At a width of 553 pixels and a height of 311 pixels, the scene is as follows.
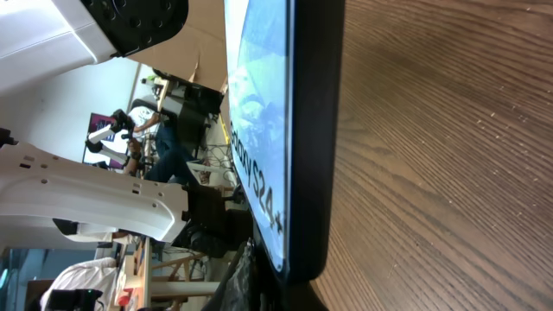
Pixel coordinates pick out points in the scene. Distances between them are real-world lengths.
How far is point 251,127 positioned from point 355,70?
1.163 ft

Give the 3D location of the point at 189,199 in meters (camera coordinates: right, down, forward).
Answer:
(-0.114, 0.062, 0.380)

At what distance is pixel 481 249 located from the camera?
217 mm

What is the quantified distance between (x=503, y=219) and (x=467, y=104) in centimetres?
10.3

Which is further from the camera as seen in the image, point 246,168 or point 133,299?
point 133,299

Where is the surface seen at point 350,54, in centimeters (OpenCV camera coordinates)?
(11.1, -14.4, 40.4)

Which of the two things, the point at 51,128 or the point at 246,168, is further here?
the point at 51,128

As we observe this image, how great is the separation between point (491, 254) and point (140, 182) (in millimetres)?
364

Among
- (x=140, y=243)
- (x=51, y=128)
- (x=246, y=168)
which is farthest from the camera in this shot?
(x=51, y=128)

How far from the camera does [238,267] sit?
7.3cm

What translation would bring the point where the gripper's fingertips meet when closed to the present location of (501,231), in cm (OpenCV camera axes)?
(17.2, 2.3, 11.4)

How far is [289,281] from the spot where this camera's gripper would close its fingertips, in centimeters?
4.4

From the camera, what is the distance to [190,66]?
2.697 feet

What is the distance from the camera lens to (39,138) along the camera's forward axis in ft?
11.080

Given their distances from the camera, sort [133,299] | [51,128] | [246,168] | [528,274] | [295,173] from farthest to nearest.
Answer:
[51,128] > [133,299] > [528,274] > [246,168] > [295,173]

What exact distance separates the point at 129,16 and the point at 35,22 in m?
0.057

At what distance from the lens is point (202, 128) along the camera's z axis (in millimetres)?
3679

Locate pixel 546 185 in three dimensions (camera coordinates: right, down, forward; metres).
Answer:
(0.189, 0.022, 0.193)

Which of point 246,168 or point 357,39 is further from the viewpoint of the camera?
point 357,39

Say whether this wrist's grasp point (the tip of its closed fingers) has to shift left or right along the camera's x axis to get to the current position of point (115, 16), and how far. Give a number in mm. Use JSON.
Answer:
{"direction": "left", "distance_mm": 106}

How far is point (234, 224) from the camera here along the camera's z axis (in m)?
0.420

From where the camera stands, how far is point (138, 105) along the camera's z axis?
355.7cm

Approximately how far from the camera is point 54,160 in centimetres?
30.5

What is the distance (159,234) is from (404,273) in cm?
28.3

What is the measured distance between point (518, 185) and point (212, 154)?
333.8cm

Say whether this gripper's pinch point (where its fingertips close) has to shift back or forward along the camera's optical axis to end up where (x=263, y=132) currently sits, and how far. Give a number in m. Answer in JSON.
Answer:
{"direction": "back", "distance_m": 0.036}

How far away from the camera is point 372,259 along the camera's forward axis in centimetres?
29.8
